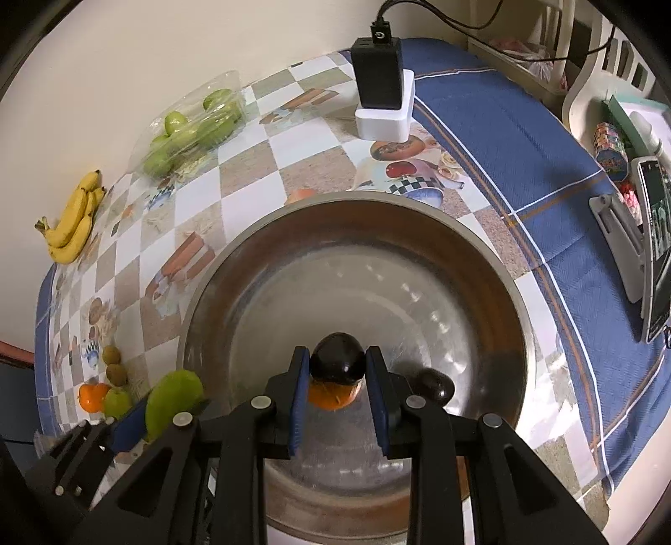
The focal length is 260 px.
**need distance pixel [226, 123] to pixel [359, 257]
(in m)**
0.242 meters.

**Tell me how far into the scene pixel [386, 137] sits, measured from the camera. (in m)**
0.211 meters.

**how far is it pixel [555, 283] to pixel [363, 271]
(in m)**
0.155 meters.

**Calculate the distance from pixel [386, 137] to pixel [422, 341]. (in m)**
0.186 meters.

